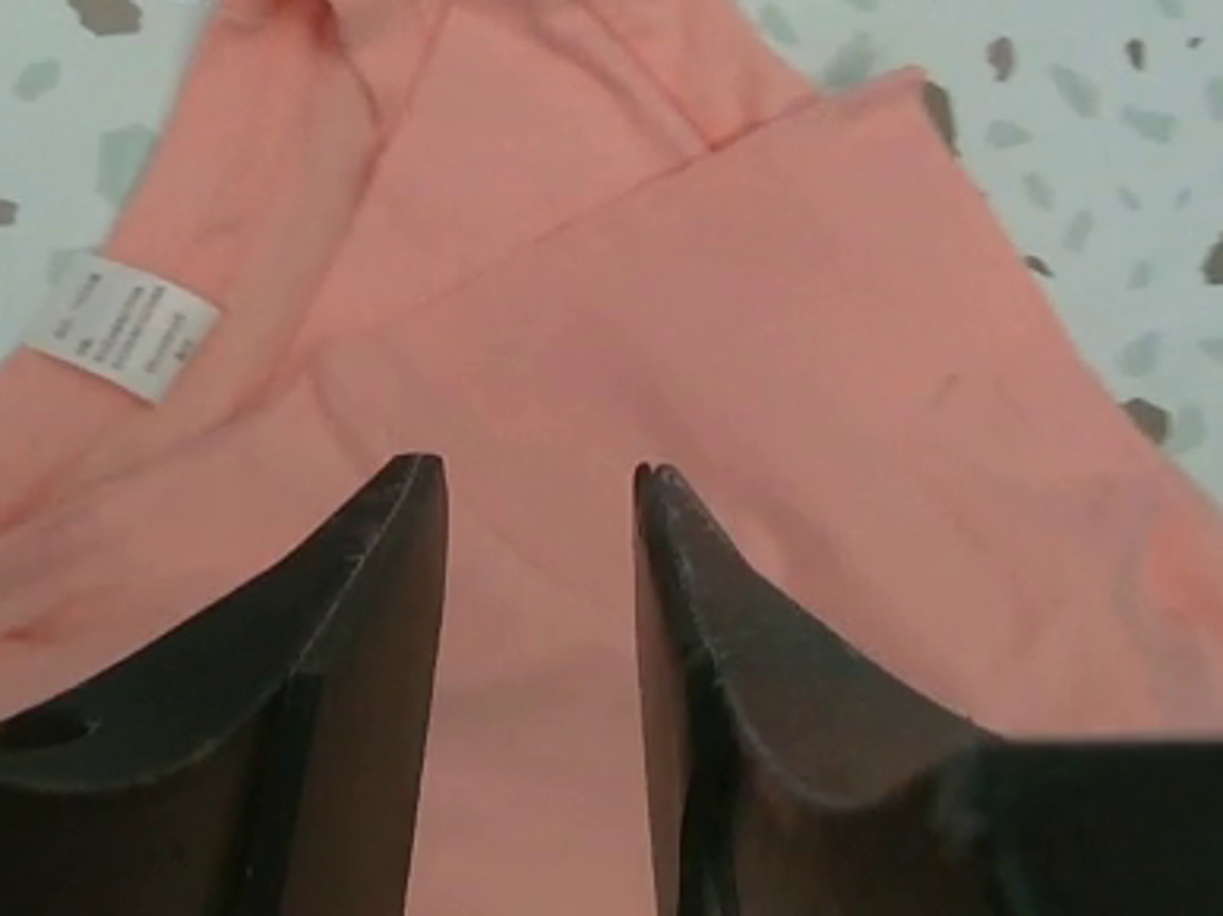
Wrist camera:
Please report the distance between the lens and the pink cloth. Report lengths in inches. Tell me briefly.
Close to 12.0 in.
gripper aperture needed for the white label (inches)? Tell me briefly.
Roughly 1.3 in.
